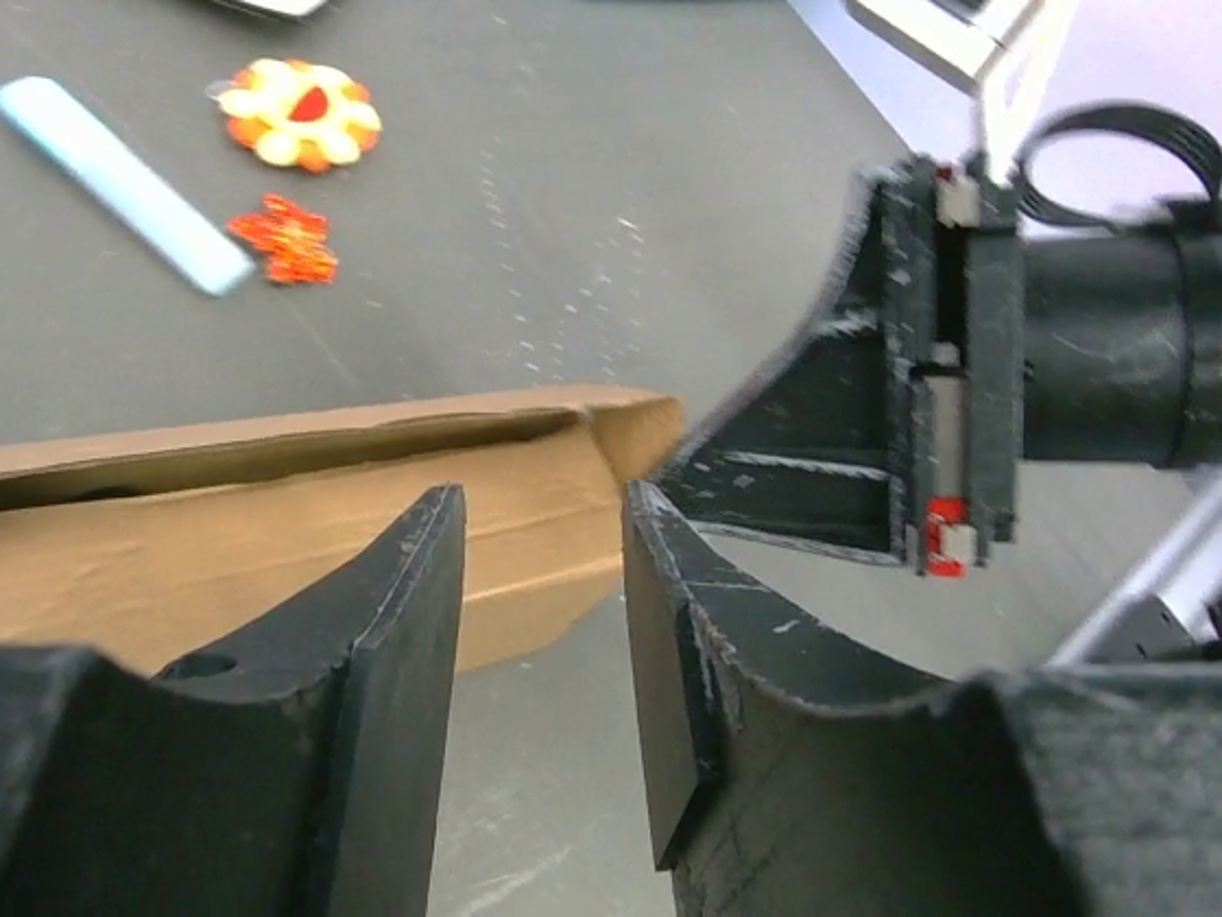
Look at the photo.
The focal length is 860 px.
Prompt: After spinning the image half a turn, is the box at (127, 544) on the right-hand side?
Response: yes

Prompt: If this picture were projected onto a screen, which side would the light blue marker at (46, 114) be on for the audience in front: right or left?
Response: left

Prompt: Would pulling the light blue marker at (46, 114) to the right bring it closer to the centre of the photo?
Response: yes

Prompt: Which way should the wrist camera pan, right or left, to bring the box at (127, 544) to the middle of the image?
Response: left

